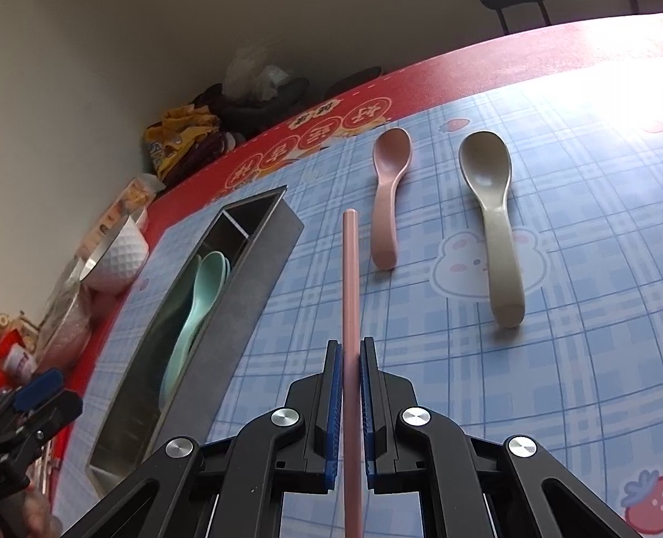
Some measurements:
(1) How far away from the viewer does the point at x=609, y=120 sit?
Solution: around 17.7cm
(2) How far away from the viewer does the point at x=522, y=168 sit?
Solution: around 20.0cm
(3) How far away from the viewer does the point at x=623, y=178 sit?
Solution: around 14.6cm
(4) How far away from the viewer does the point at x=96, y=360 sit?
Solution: around 39.7cm
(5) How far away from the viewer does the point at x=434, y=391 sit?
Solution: around 14.4cm
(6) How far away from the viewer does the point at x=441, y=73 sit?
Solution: around 37.9cm
